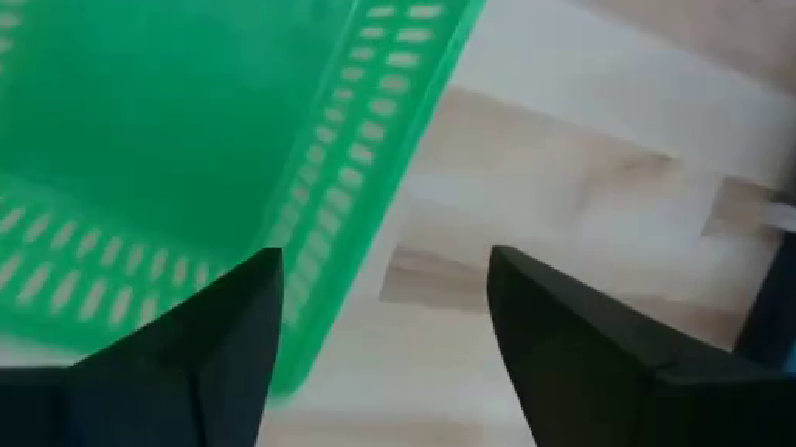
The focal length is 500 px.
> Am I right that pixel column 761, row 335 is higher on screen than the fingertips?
no
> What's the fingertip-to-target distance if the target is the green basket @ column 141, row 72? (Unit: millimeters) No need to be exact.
100 millimeters
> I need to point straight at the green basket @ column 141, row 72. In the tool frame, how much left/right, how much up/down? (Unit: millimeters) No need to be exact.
left 72 millimeters, up 34 millimeters
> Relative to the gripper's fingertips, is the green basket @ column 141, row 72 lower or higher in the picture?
higher
